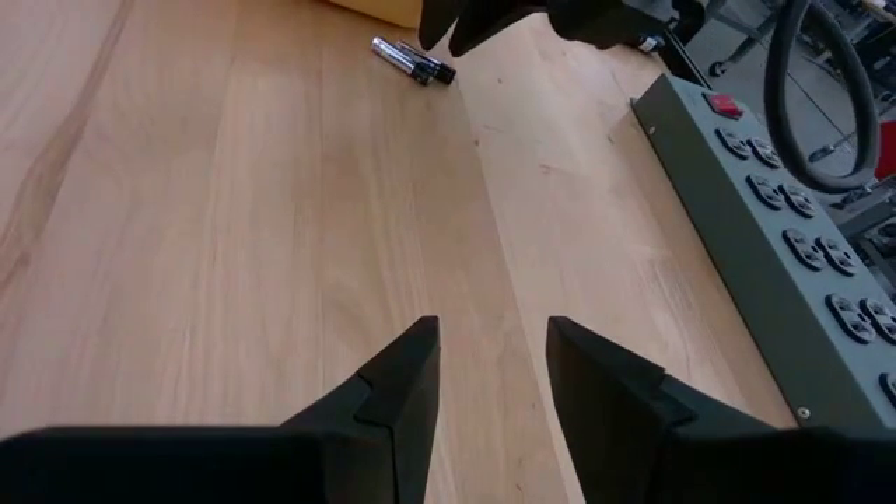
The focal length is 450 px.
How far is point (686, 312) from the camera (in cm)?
27.6
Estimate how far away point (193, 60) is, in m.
0.223
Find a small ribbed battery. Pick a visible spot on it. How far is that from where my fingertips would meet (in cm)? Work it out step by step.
Where the fingertips would meet: at (494, 331), depth ≈ 10.9 cm
Small ribbed battery: at (412, 67), depth ≈ 29.0 cm
Forward = object depth − fingertip depth = 29.0 − 10.9 = 18.1 cm
Right of the fingertips ≈ -3.5 cm
Down from the fingertips ≈ -13.8 cm
Straight-line distance = √(forward² + right² + down²) = √(18.1² + (-3.5)² + (-13.8)²) = 23.0 cm
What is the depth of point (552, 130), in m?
0.329
